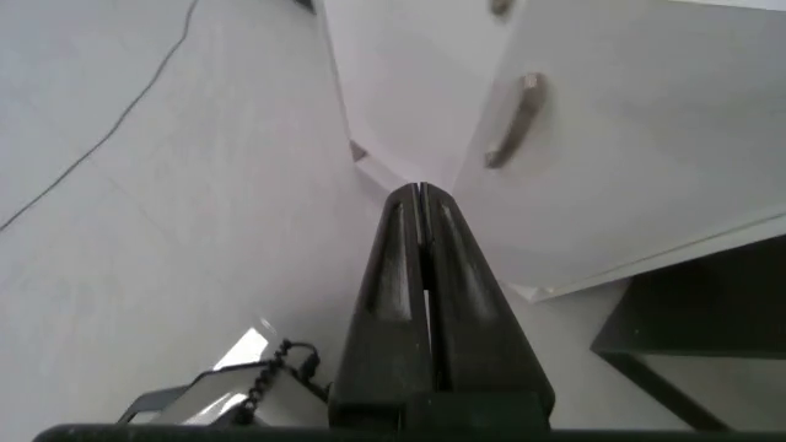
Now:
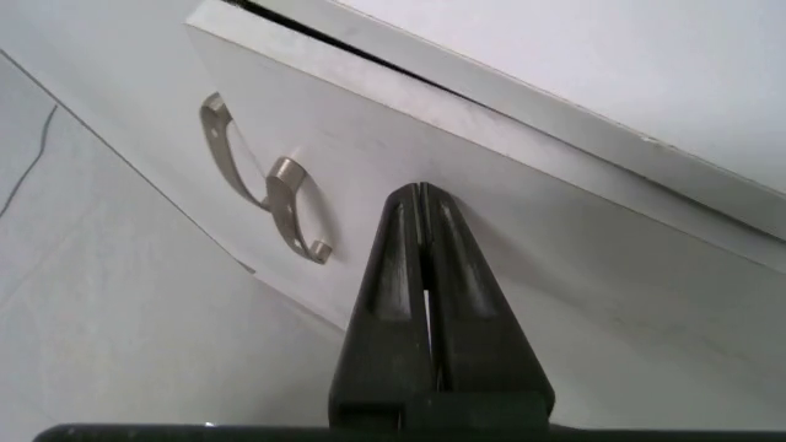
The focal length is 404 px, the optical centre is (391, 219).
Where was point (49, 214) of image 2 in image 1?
[189, 87]
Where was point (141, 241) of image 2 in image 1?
[263, 121]
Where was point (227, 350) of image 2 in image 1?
[326, 223]
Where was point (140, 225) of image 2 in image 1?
[263, 108]
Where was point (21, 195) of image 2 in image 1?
[168, 69]
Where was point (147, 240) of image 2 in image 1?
[268, 121]
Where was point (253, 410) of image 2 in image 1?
[343, 275]
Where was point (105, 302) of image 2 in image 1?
[229, 167]
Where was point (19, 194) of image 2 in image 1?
[166, 68]
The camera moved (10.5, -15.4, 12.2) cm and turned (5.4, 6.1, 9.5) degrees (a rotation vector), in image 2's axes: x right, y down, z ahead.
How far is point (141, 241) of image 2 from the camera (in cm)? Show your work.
In image 1: (263, 121)
Lens distortion: small
With the camera's turn undone = (263, 121) rotated by (-5.4, -6.1, -9.5) degrees = (205, 184)
Parallax in x = 205 − 141 = 64 px
Pixels from centre = 205 − 391 = -186 px
Depth = (focal length × move right − pixels from centre × move ahead) ÷ parallax = (404 × 10.5 − (-186) × 12.2) ÷ 64 = (4242 − (-2269.2)) ÷ 64 = 6511.2 ÷ 64 = 101.7 cm
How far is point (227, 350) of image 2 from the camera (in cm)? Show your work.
In image 1: (326, 223)
Lens distortion: small
With the camera's turn undone = (326, 223) rotated by (-5.4, -6.1, -9.5) degrees = (285, 276)
Parallax in y = 276 − 350 = -74 px
Pixels from centre = 276 − 219 = 57 px
Depth = (focal length × move down − pixels from centre × move ahead) ÷ parallax = (404 × (-15.4) − 57 × 12.2) ÷ (-74) = (-6221.6 − 695.4) ÷ (-74) = -6917 ÷ (-74) = 93.5 cm
